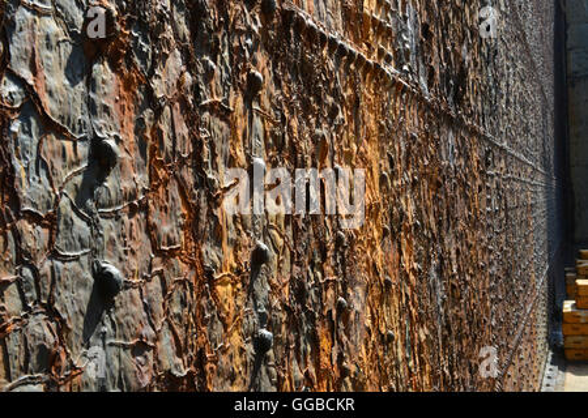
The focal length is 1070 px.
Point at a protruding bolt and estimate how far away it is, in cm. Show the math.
Pixel: (106, 156)
Edges: (103, 140), (107, 175)
Apparent size = sqrt((107 - 103)**2 + (175 - 140)**2) = 35 px
Physical size ~ 3.3 cm
Distance from the camera = focal length * physical size / apparent size = 1070 * 3.3 / 35 = 100.9 cm
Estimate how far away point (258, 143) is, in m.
1.282
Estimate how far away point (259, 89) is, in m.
1.285
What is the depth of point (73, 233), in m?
0.965
